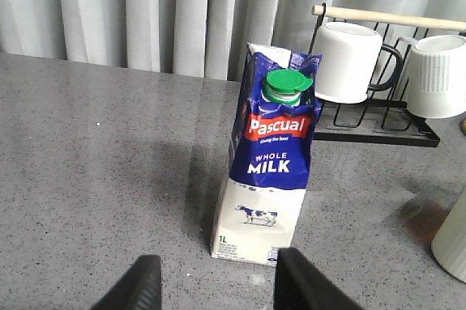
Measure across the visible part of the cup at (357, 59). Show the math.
True size: about 10.4 cm
Edge pixels: (357, 25), (357, 102)
Apparent size = 102 - 25 = 77 px
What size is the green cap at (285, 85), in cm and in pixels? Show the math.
True size: about 3.1 cm
Edge pixels: (265, 82), (305, 89)
Apparent size = sqrt((305 - 265)^2 + (89 - 82)^2) = 41 px
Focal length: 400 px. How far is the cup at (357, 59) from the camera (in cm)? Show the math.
Depth = focal length * true size / apparent size = 400 * 10.4 / 77 = 54.0 cm
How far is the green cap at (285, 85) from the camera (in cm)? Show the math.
Depth = focal length * true size / apparent size = 400 * 3.1 / 41 = 30.2 cm
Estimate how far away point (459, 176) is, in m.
0.587
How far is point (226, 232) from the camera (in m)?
0.378
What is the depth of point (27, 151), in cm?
49.7
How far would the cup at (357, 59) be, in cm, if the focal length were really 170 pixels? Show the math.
Depth = focal length * true size / apparent size = 170 * 10.4 / 77 = 23.0 cm
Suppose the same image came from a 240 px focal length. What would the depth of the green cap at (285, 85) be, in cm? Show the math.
Depth = focal length * true size / apparent size = 240 * 3.1 / 41 = 18.1 cm
